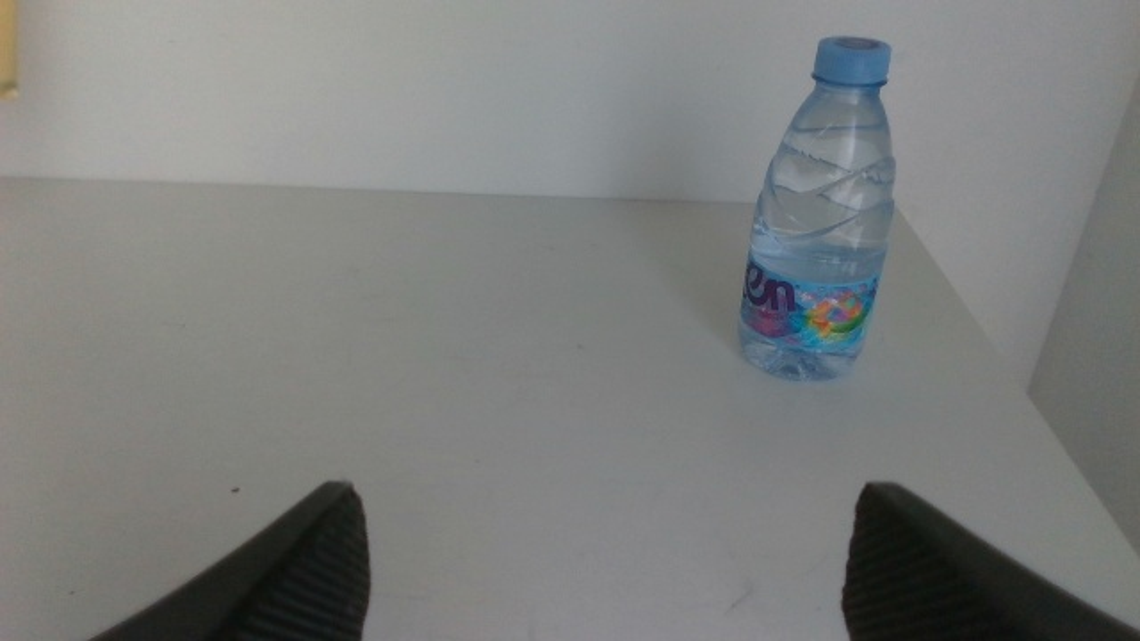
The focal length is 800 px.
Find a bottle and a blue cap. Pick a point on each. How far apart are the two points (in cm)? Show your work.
Bottle: pixel (825, 203), depth ≈ 37.8 cm
Blue cap: pixel (852, 59), depth ≈ 34.5 cm
Difference in the image plane ≈ 5.7 cm
Depth difference = 37.8 - 34.5 = 3.3 cm
Straight-line distance = √(difference in the image plane² + depth difference²) = √(5.7² + 3.3²) = 6.6 cm
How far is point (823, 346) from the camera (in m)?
0.411
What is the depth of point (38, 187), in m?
0.636
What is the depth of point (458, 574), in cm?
31.8
